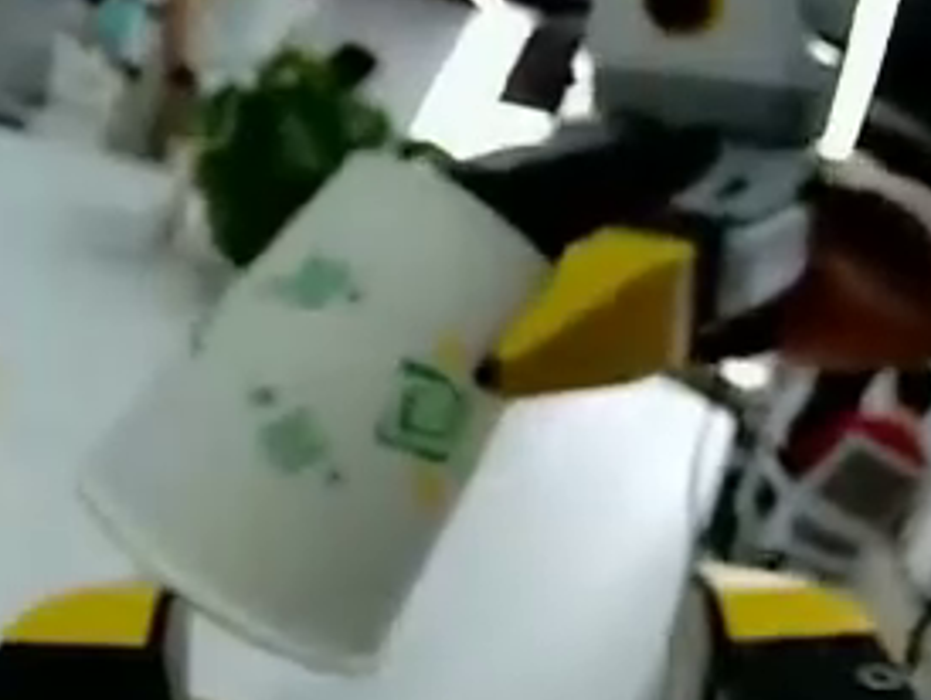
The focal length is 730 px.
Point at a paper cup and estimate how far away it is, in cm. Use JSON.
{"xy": [287, 474], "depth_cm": 11.5}
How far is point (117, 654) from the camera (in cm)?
8.0
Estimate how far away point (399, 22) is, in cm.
598.1
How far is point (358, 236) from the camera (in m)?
0.13
